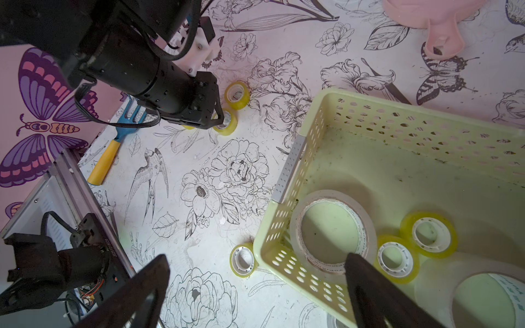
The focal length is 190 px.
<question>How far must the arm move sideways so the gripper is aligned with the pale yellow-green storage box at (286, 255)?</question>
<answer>3.7 centimeters right.</answer>
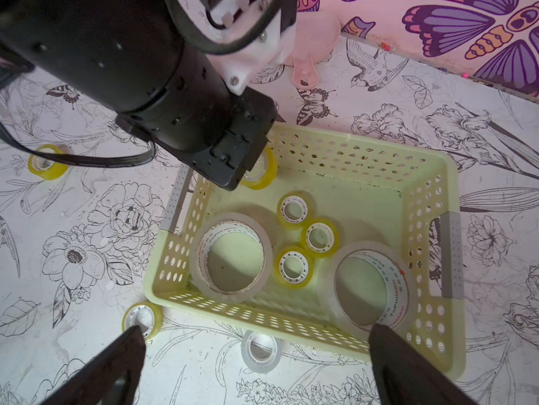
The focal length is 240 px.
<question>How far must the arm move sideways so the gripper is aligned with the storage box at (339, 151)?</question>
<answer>10.2 centimeters right.</answer>
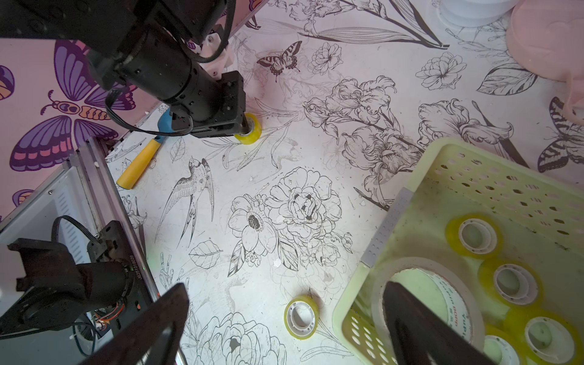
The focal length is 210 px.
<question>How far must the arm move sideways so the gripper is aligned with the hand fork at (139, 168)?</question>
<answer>28.2 centimeters left.</answer>
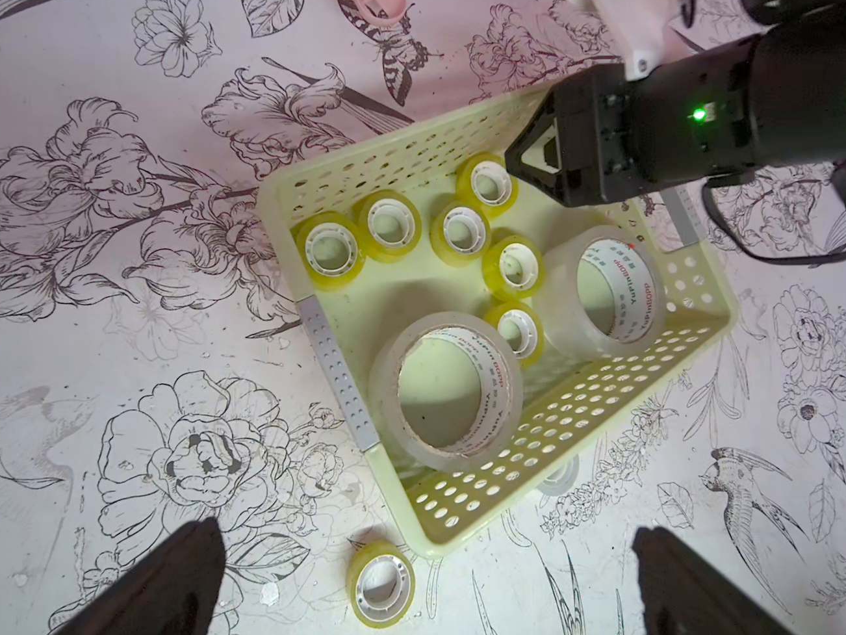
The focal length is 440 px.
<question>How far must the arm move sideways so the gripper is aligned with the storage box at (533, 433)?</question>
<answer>7.2 centimeters right.</answer>
